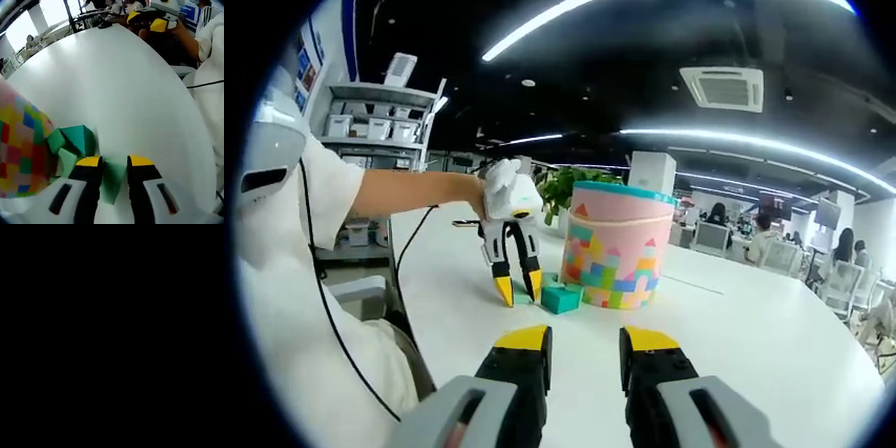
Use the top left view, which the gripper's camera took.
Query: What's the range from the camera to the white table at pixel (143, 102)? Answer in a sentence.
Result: Along the camera's viewing axis, the white table at pixel (143, 102) is 15.9 centimetres out.
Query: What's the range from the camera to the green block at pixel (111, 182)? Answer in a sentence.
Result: Along the camera's viewing axis, the green block at pixel (111, 182) is 11.1 centimetres out.
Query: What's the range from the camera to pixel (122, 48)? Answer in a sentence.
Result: Along the camera's viewing axis, pixel (122, 48) is 25.0 centimetres out.
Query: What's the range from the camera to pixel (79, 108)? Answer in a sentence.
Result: Along the camera's viewing axis, pixel (79, 108) is 17.2 centimetres out.
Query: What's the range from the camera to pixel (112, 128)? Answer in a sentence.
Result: Along the camera's viewing axis, pixel (112, 128) is 14.7 centimetres out.
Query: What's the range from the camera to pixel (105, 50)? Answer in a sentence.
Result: Along the camera's viewing axis, pixel (105, 50) is 25.6 centimetres out.
